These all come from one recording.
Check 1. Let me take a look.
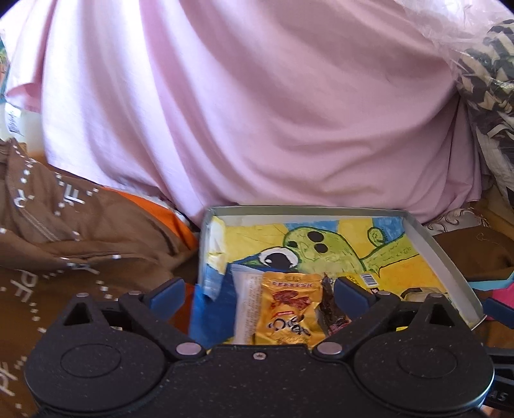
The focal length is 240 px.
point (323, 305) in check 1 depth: 211 millimetres
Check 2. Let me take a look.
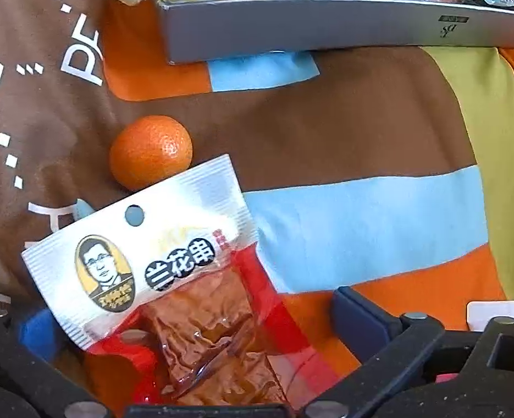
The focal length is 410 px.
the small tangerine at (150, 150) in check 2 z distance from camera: 158 millimetres
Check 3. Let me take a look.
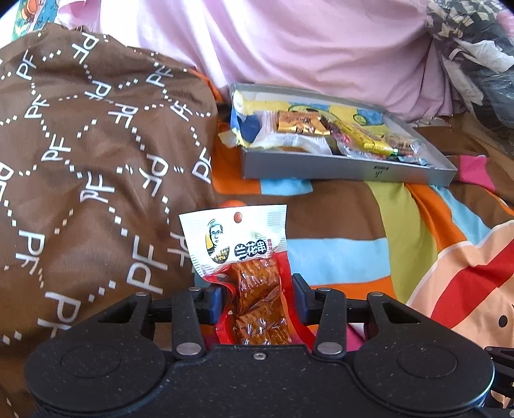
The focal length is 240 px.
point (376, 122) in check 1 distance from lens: 321 millimetres
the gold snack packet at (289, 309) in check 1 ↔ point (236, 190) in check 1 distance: 178 millimetres
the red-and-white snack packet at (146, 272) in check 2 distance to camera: 129 millimetres
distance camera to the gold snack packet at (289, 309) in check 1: 202 millimetres
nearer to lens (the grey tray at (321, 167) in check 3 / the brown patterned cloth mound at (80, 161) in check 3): the brown patterned cloth mound
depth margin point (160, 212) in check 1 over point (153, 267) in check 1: 70 millimetres
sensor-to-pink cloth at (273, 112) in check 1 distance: 312 millimetres
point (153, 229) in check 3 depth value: 166 millimetres
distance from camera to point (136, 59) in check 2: 192 millimetres
